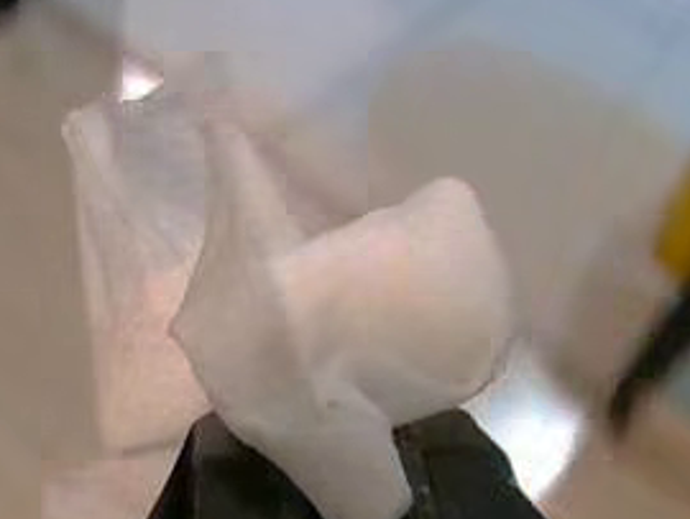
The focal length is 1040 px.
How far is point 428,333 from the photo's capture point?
0.08 meters

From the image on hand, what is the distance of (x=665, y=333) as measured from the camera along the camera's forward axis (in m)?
0.87

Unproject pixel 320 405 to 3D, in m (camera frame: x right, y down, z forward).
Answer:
(-0.002, 0.010, 0.072)

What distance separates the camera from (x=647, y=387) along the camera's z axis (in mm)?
906

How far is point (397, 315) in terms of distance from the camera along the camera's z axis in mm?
78

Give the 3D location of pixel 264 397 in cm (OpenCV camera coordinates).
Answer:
(-0.6, 1.0, 7.3)

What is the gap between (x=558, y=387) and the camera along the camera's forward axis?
3.116 feet

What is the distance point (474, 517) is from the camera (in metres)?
0.07

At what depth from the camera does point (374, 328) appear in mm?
77

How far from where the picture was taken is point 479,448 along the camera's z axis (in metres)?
0.07

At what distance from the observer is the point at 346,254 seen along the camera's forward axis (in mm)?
80
